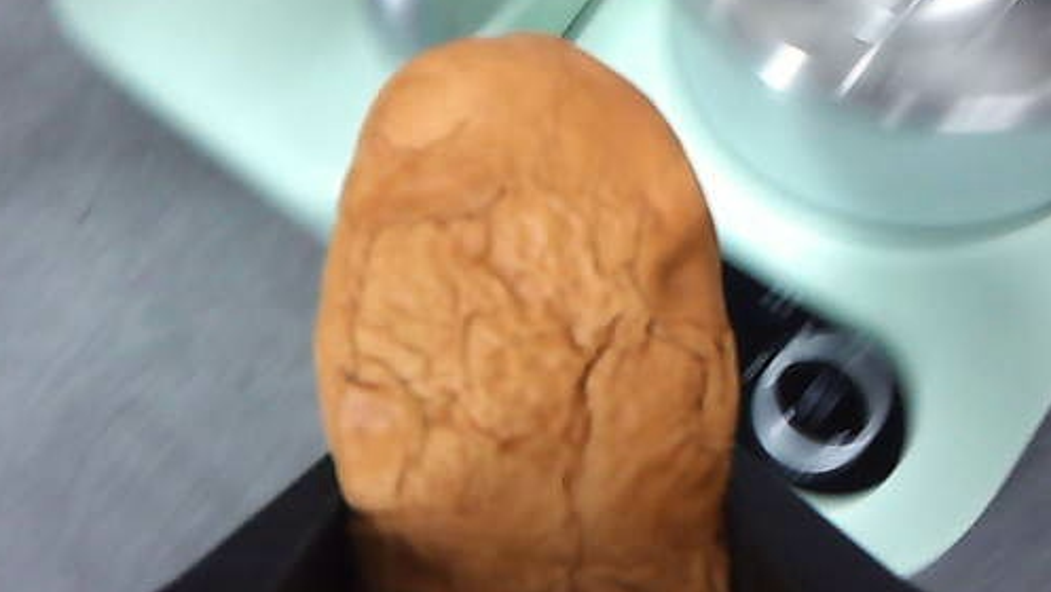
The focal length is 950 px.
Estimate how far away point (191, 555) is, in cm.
35.6
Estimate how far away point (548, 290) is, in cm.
10.1
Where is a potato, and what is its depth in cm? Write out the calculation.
Position in the image: (525, 368)
Edge pixels: (318, 391), (736, 391)
Size in the image = 736 − 318 = 418 px
True size ≈ 4.7 cm
Depth = focal length × true size ÷ size in the image = 950 × 4.7 ÷ 418 = 10.7 cm
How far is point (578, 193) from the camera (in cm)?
10.5
